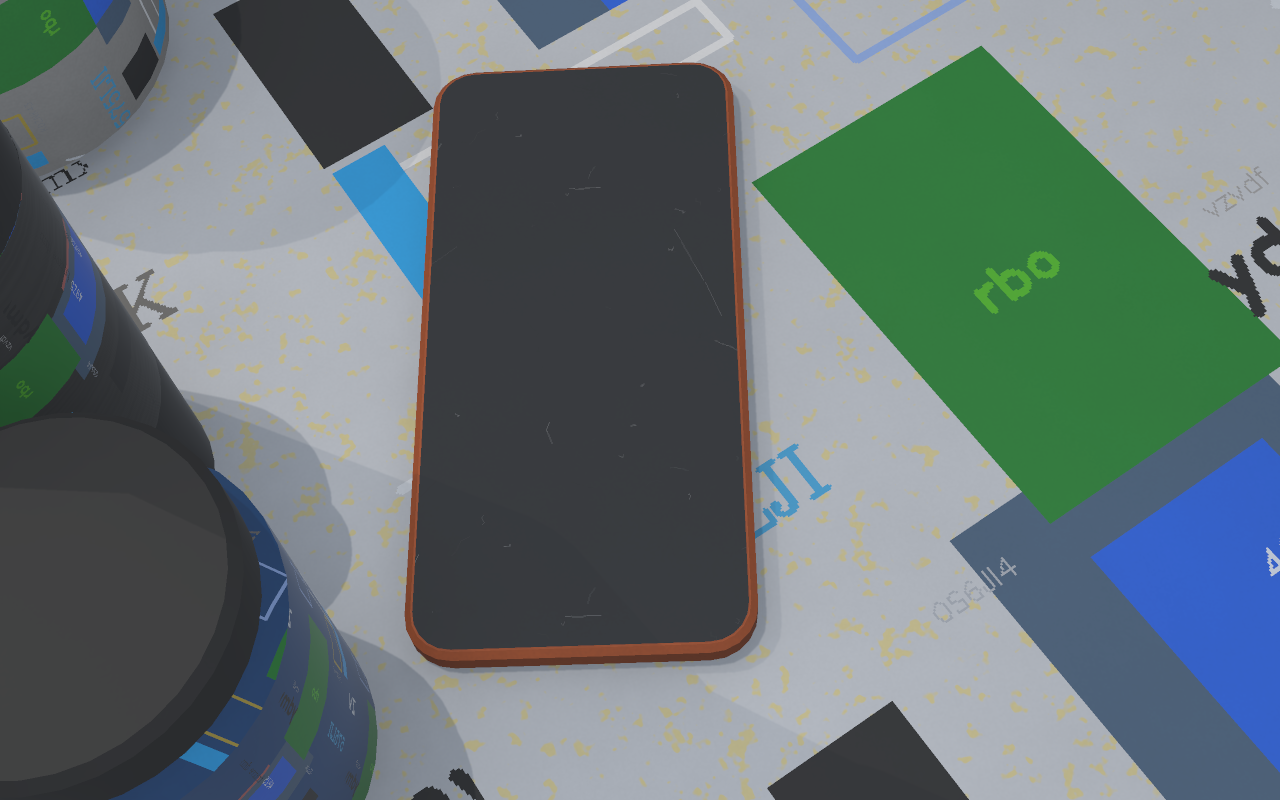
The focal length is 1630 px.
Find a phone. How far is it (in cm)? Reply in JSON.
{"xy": [582, 374], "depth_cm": 37.9}
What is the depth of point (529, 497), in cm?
36.5
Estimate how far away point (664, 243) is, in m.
0.394
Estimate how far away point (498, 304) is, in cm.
38.9
